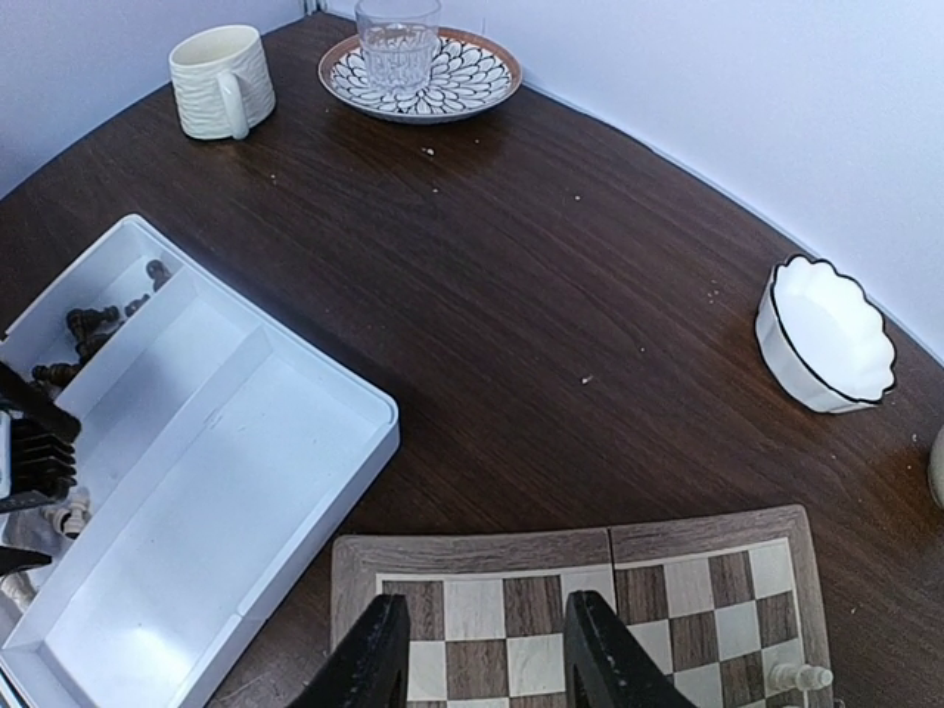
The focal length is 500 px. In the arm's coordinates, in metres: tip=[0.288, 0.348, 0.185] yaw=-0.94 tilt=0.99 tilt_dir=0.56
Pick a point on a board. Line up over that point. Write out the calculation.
Board: at (486, 549)
Where the gripper would land: (455, 630)
Gap right in the image ≈ 0.015 m
Gap up in the image ≈ 0.041 m
Image right, in the arm's axes = (cos(yaw), sin(yaw)) = (cos(-0.94), sin(-0.94)) = (0.590, -0.808)
Image up, in the arm's axes = (-sin(yaw), cos(yaw)) = (0.808, 0.590)
Move = gap right * image right + gap up * image up = 0.015 * (0.590, -0.808) + 0.041 * (0.808, 0.590) = (0.042, 0.012) m
Target = tip + move = (0.288, 0.348) + (0.042, 0.012) = (0.330, 0.360) m
Distance to move = sqrt(0.042^2 + 0.012^2) = 0.044 m
Lined up to begin with (within 0.02 m)? 0.044 >= 0.02, so no
